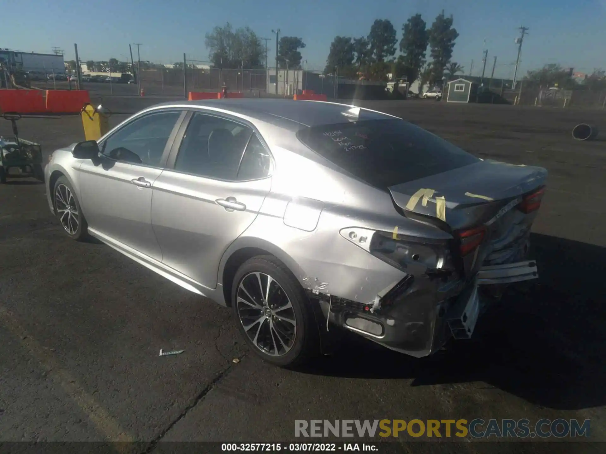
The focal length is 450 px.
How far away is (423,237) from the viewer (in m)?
2.34

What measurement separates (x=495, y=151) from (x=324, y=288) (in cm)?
1243

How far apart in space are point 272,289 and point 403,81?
251 ft

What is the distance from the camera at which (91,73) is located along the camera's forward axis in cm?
7819

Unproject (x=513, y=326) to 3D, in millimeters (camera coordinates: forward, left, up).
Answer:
(3604, -1684, -792)

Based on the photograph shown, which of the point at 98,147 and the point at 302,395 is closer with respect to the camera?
the point at 302,395

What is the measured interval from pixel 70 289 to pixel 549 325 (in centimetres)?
410

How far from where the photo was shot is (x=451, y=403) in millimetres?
2748

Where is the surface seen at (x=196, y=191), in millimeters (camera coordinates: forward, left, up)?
(3342, 786, 265)

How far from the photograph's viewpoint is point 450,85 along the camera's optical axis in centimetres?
6431

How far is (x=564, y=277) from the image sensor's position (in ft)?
14.7

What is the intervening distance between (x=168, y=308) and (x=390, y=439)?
2136 millimetres

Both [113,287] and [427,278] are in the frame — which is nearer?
[427,278]

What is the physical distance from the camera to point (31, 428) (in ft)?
8.17

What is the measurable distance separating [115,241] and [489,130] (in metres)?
19.2

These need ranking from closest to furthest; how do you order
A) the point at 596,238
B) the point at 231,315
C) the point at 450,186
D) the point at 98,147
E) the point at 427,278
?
the point at 427,278, the point at 450,186, the point at 231,315, the point at 98,147, the point at 596,238

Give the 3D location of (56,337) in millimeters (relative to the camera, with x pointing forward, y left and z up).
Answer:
(3344, 1823, -817)

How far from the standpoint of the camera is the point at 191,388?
2.84 m

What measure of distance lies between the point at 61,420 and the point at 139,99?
29.1m

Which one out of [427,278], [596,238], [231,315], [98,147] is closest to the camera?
[427,278]

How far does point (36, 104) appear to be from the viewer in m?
18.6

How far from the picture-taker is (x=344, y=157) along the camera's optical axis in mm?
2906

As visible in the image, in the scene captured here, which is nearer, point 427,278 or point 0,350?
point 427,278
